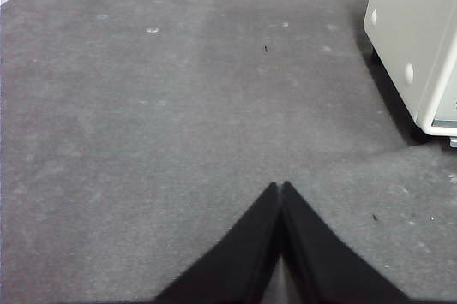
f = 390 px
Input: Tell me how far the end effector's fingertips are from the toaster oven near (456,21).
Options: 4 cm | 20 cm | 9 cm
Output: 20 cm
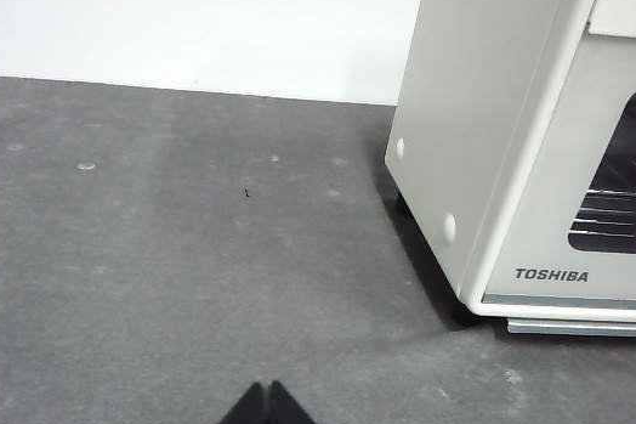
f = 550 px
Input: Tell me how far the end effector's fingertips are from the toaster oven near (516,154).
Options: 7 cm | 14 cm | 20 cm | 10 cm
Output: 20 cm
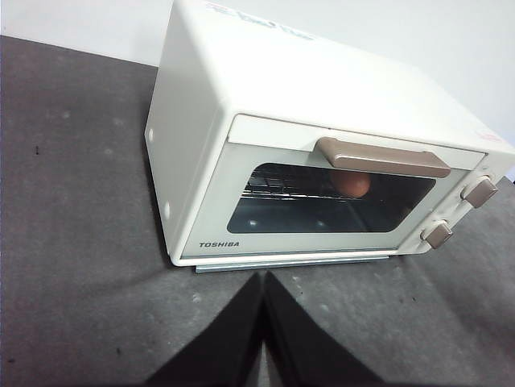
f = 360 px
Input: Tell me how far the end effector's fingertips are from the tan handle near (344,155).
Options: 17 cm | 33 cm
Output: 17 cm
